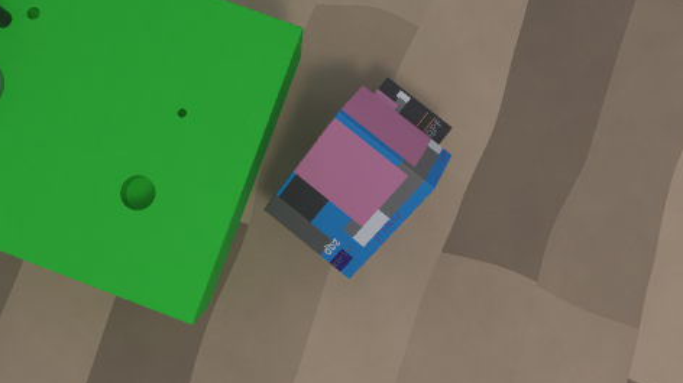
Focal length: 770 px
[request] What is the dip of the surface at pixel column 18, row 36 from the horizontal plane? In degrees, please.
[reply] Approx. 0°.
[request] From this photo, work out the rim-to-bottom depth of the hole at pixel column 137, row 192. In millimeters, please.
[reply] Approx. 15 millimeters.
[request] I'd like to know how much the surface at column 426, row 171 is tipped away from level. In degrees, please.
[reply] Approx. 51°.
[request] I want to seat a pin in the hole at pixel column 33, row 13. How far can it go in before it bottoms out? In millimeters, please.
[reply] Approx. 8 millimeters.
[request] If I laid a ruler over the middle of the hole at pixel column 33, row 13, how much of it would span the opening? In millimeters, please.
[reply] Approx. 7 millimeters.
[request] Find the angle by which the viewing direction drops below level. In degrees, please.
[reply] Approx. 86°.
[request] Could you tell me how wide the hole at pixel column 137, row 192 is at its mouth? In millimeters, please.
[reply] Approx. 18 millimeters.
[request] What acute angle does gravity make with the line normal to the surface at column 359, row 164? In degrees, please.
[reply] Approx. 38°.
